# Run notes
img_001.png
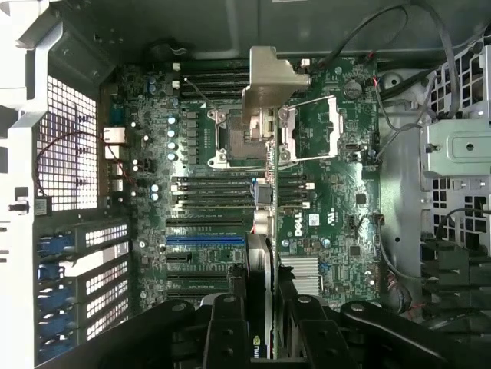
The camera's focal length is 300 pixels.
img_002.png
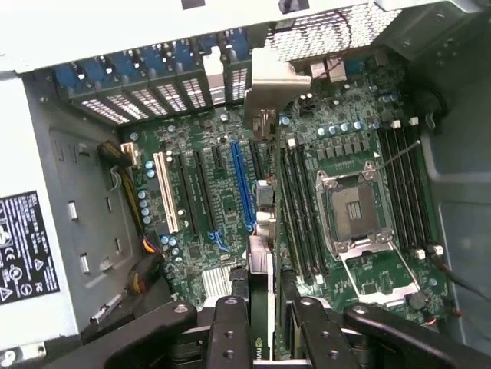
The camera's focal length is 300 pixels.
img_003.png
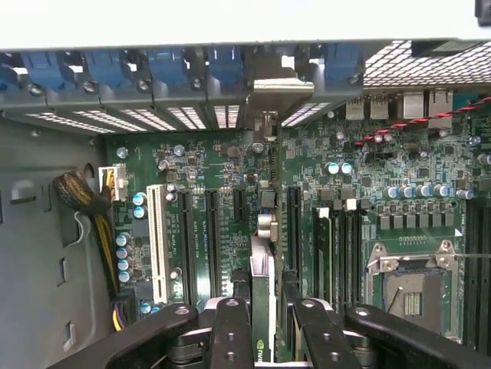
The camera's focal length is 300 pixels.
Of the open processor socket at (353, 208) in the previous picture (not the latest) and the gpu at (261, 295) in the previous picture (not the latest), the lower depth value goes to the gpu.
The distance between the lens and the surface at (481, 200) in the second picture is 10.8 in.
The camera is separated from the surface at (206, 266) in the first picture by 13.7 in.
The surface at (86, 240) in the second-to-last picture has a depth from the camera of 8.7 in.
